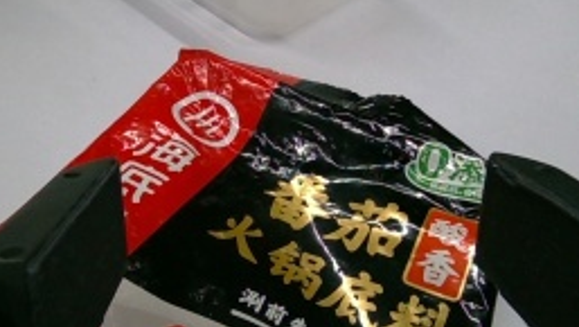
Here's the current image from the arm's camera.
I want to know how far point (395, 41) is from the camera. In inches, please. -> Looks like 11.3 inches.
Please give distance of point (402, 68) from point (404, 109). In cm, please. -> About 7.6 centimeters, straight-line.
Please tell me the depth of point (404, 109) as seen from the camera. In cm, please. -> Roughly 20.1 centimeters from the viewpoint.
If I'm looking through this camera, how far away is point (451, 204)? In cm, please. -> Estimated at 17.1 centimeters.
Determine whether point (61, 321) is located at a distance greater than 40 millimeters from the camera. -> Yes.
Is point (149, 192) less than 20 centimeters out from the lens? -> Yes.
